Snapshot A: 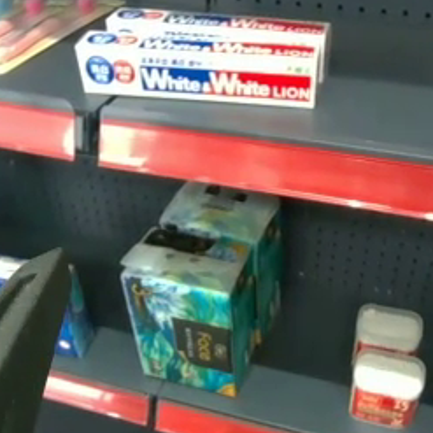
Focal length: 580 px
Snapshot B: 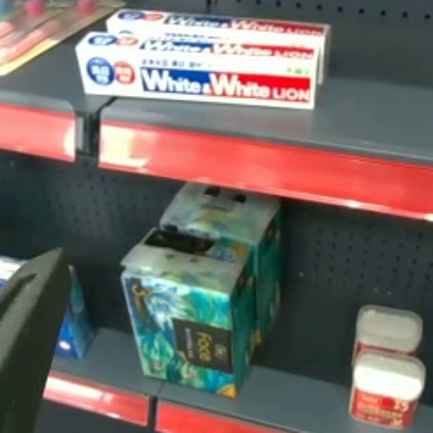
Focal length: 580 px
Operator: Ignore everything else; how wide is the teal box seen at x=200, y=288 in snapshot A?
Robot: I'd estimate 14.4 centimeters.
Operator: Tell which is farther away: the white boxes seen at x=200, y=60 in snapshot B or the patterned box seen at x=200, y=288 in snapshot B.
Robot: My answer is the patterned box.
